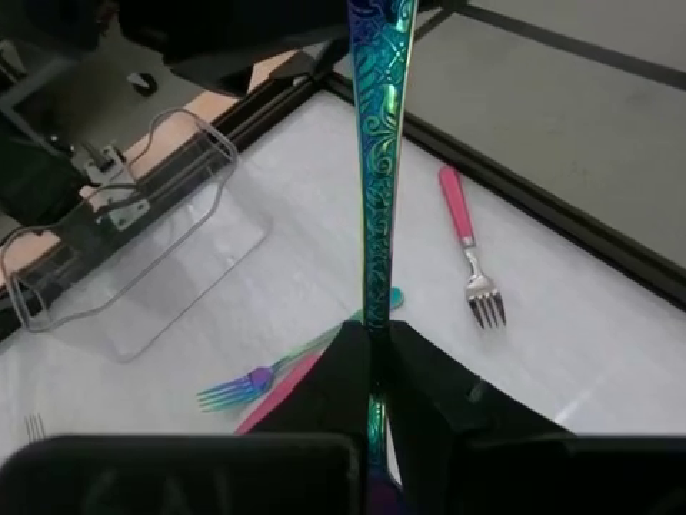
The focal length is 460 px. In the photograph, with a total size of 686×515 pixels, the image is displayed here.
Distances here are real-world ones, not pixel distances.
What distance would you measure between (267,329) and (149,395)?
136 mm

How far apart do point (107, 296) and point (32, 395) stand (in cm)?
13.1

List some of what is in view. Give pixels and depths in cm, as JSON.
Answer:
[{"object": "iridescent teal-blue fork", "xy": [378, 158], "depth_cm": 9.8}]

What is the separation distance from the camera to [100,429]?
44.3cm

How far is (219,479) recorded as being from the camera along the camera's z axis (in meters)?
0.035

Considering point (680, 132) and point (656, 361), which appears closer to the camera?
point (656, 361)

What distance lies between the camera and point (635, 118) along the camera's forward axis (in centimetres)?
148.4

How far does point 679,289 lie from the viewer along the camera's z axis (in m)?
0.347

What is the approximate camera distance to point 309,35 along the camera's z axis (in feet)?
0.380

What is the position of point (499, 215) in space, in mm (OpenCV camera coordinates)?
(147, -40, 441)

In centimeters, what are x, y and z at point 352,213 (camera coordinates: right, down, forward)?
(0.9, -4.6, 49.5)

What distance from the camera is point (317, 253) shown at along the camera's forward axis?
0.479 m

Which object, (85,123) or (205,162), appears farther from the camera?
(85,123)

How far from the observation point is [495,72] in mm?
1788

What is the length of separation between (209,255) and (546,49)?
1742mm

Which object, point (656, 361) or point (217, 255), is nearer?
point (656, 361)

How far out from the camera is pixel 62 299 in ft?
1.845

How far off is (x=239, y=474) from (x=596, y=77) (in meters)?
1.923
